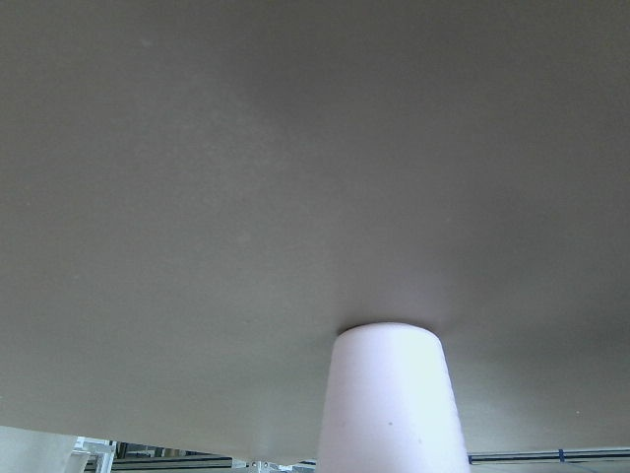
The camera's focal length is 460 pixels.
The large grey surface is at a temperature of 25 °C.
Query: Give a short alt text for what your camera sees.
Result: Pale rounded tip against a plain grey surface
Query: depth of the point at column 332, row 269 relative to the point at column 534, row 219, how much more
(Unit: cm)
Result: by 3.3cm
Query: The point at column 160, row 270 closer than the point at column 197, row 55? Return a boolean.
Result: false
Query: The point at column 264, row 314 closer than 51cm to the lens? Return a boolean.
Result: true
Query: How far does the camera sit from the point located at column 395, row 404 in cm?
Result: Close to 19.7cm.
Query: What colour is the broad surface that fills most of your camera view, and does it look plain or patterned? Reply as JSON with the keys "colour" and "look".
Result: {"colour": "grey", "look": "plain"}
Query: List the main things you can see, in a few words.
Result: Grey surface, pale tapered object, cluttered strip of background
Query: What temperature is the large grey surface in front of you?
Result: The large grey surface is at 25 °C.
